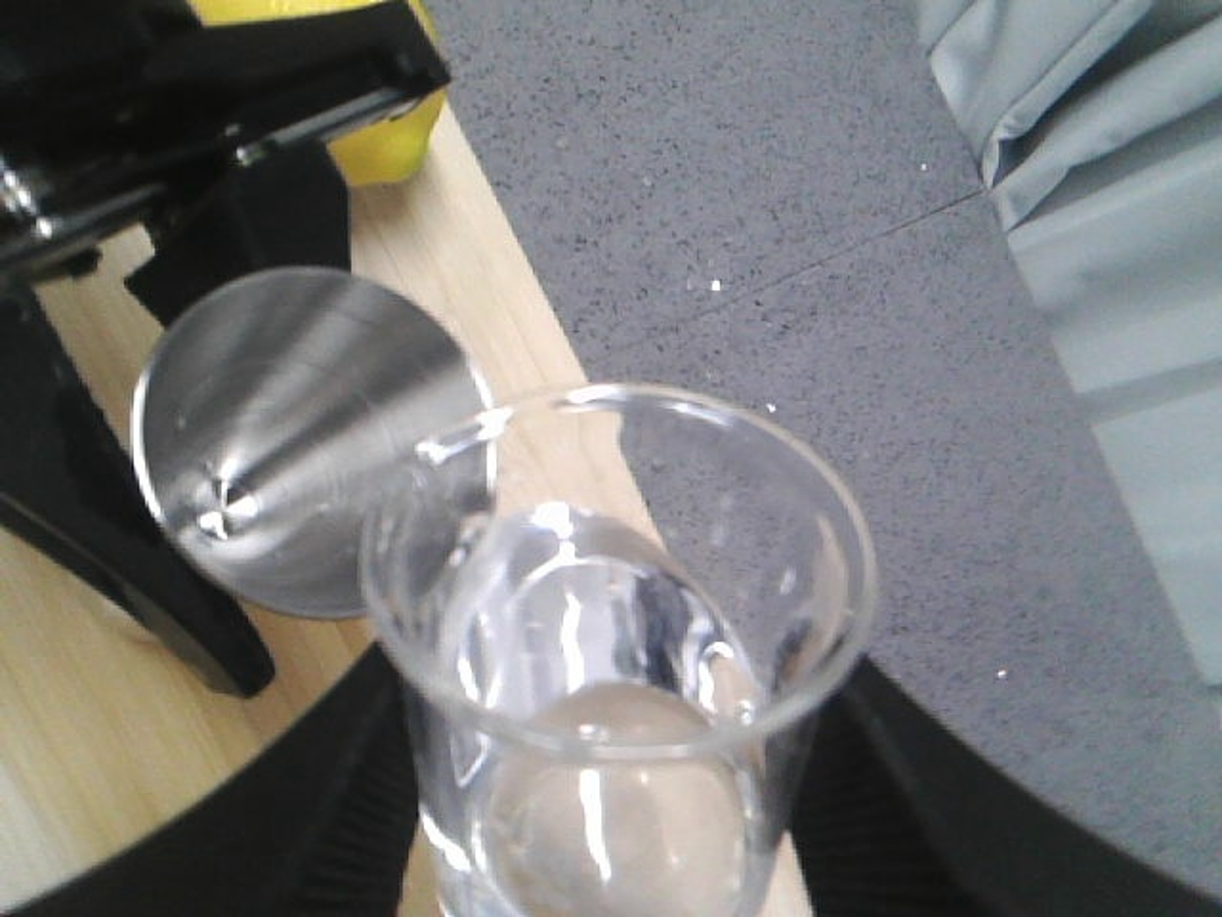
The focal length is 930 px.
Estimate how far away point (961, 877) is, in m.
0.066
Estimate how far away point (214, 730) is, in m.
0.235
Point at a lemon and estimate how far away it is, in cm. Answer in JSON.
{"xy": [379, 153], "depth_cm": 24.9}
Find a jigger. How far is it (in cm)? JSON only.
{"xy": [287, 396], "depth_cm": 13.3}
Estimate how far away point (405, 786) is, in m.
0.100
